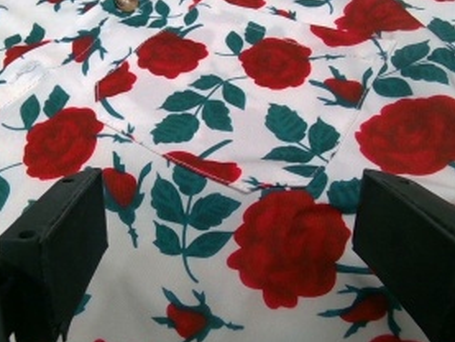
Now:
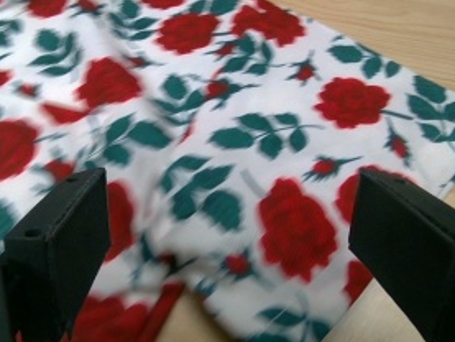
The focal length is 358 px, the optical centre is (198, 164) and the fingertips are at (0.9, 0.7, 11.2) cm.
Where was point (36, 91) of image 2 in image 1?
[296, 16]
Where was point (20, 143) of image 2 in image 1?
[293, 59]
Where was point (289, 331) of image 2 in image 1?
out of view
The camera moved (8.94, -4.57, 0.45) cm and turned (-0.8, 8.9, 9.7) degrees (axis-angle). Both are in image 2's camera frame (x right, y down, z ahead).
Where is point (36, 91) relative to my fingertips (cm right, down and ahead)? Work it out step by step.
In image 1: (296, 16)
Lens distortion: small
With the camera's turn undone = (296, 16) rotated by (0.8, -8.9, -9.7) degrees = (213, 4)
Shift in x = 213 - 36 = 177 px
Pixels from centre = 213 - 198 = 15 px
Depth = (focal length * move right - pixels from centre * move ahead) / shift = (358 * 8.94 - 15 * 0.45) / 177 = (3200.52 - 6.75) / 177 = 3193.77 / 177 = 18.0 cm
Right of the camera = (x - centre x) * depth / focal length = (36 - 198) * 18.0 / 358 = -8.1 cm
Down from the camera = (y - centre y) * depth / focal length = (91 - 164) * 18.0 / 358 = -3.7 cm
From the fingertips = (right, down, depth) - fingertips = (-8.1, -3.7, 18.0) - (0.9, 0.7, 11.2) = (-9.0, -4.4, 6.8) cm
Would closing now pinch that exact spot? no
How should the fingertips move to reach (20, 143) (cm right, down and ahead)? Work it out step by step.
In image 1: (293, 59)
Lens distortion: small
With the camera's turn undone = (293, 59) rotated by (0.8, -8.9, -9.7) degrees = (217, 47)
Shift in x = 217 - 20 = 197 px
Pixels from centre = 217 - 198 = 19 px
Depth = (focal length * move right - pixels from centre * move ahead) / shift = (358 * 8.94 - 19 * 0.45) / 197 = (3200.52 - 8.55) / 197 = 3191.97 / 197 = 16.2 cm
Right of the camera = (x - centre x) * depth / focal length = (20 - 198) * 16.2 / 358 = -8.1 cm
Down from the camera = (y - centre y) * depth / focal length = (143 - 164) * 16.2 / 358 = -1.0 cm
From the fingertips = (right, down, depth) - fingertips = (-8.1, -1.0, 16.2) - (0.9, 0.7, 11.2) = (-9.0, -1.7, 5.0) cm
Would closing now pinch that exact spot? no
